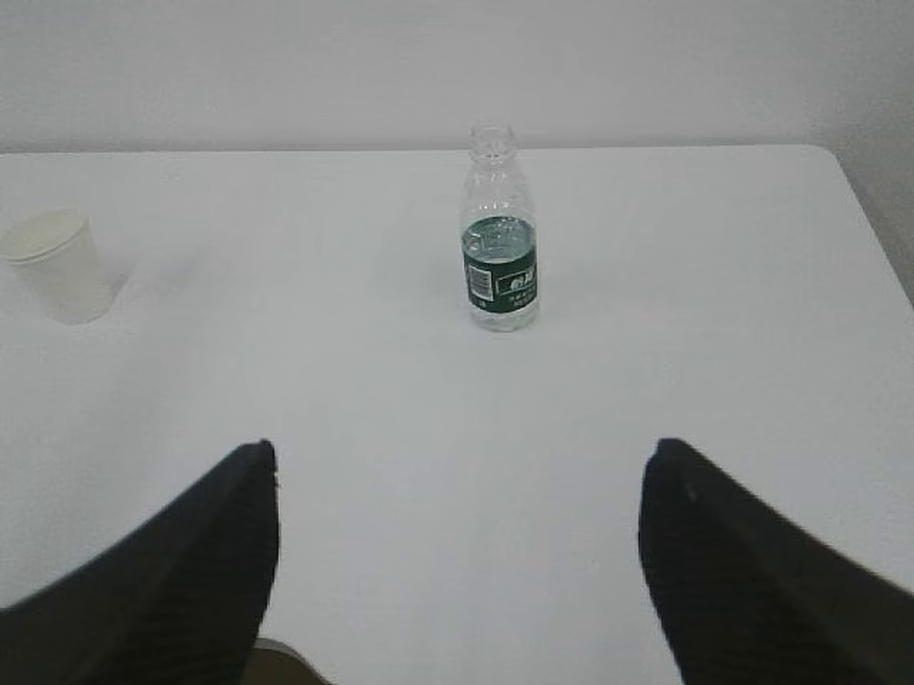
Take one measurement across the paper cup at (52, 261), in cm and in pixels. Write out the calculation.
Real size ≈ 9.4 cm
Opposite edges: (37, 217), (73, 322)
Size in the image = √((73 - 37)² + (322 - 217)²) = 111 px
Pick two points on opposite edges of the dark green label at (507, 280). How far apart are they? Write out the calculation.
Real size ≈ 5.5 cm
Opposite edges: (467, 283), (535, 279)
Size in the image = √((535 - 467)² + (283 - 279)²) = 68 px
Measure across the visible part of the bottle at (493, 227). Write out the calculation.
Real size ≈ 5.6 cm
Opposite edges: (462, 229), (534, 226)
Size in the image = √((534 - 462)² + (229 - 226)²) = 72 px
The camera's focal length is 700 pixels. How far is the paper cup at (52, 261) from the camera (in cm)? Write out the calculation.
Distance = focal length · real size / size in the image = 700 · 9.4 / 111 = 59.3 cm
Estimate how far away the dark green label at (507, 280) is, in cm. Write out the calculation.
Distance = focal length · real size / size in the image = 700 · 5.5 / 68 = 56.6 cm
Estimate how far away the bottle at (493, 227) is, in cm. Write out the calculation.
Distance = focal length · real size / size in the image = 700 · 5.6 / 72 = 54.4 cm
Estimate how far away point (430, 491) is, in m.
0.477
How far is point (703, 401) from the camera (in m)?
0.515
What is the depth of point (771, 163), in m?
0.739
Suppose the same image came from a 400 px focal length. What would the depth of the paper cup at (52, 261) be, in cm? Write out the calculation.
Distance = focal length · real size / size in the image = 400 · 9.4 / 111 = 33.9 cm
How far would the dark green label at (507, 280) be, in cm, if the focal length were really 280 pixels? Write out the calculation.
Distance = focal length · real size / size in the image = 280 · 5.5 / 68 = 22.6 cm
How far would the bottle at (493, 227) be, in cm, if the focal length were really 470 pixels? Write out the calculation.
Distance = focal length · real size / size in the image = 470 · 5.6 / 72 = 36.6 cm
